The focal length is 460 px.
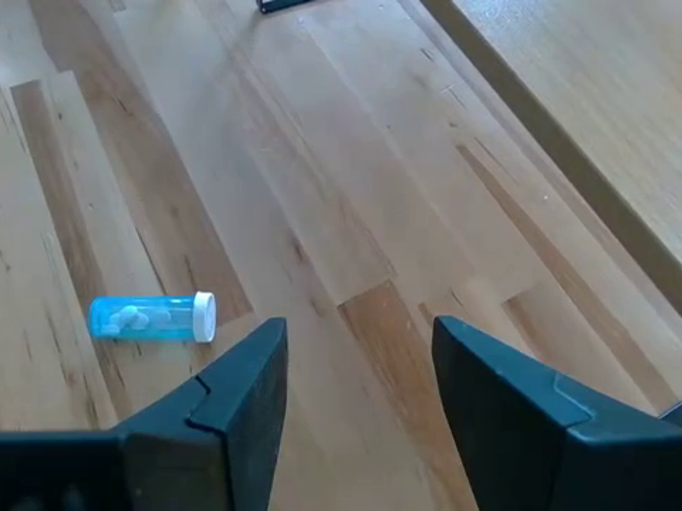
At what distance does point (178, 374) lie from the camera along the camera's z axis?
0.805ft

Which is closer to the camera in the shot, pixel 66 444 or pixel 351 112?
pixel 66 444

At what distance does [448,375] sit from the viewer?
0.095m

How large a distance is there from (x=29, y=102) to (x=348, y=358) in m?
0.283

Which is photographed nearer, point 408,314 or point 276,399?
point 276,399

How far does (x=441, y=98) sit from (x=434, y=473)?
260mm

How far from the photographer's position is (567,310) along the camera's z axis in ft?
0.937

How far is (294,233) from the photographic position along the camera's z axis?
0.290 meters

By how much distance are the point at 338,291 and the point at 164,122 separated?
0.172m

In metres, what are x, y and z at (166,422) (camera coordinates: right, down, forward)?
(-0.023, 0.022, 0.058)

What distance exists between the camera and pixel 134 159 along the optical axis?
0.301m

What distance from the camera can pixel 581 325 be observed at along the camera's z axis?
28.2 centimetres

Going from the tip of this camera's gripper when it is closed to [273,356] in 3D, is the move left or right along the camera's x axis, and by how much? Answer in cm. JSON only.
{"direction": "left", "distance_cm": 1.9}

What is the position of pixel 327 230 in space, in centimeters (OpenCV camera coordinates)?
(-0.9, -1.6, 29.3)

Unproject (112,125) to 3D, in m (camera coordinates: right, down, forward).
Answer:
(-0.158, -0.090, 0.311)

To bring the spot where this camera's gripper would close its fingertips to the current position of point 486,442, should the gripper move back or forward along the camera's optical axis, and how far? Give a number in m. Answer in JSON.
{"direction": "back", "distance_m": 0.029}

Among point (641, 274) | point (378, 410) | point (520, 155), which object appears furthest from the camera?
point (520, 155)

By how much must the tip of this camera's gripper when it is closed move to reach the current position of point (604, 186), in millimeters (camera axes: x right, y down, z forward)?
(76, -41, 38)

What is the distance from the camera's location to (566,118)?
0.155 m

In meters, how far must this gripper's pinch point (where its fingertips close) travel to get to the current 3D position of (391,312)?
0.166

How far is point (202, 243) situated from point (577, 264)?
9.40 inches

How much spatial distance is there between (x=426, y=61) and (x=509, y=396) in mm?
346

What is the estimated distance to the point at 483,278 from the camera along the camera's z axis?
0.949 ft

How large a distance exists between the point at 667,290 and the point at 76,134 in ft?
1.104

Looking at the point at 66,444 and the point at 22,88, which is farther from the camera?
the point at 22,88

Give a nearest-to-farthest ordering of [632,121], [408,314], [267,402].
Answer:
1. [267,402]
2. [632,121]
3. [408,314]

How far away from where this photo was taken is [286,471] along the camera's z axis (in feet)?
0.757
